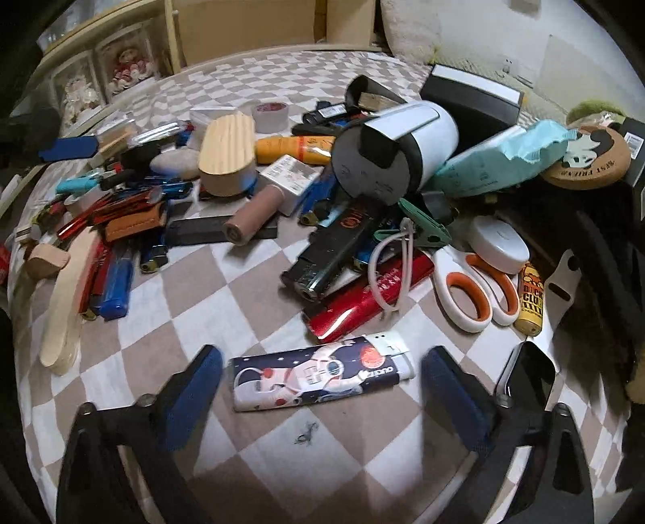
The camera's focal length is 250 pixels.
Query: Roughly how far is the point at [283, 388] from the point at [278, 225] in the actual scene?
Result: Straight line: 10.5 cm.
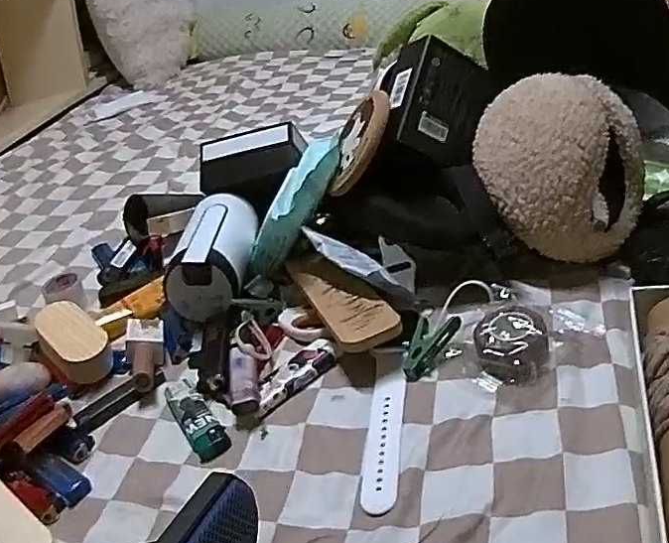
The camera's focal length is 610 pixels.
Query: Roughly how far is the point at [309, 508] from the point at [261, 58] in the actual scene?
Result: Straight line: 108.3 cm.
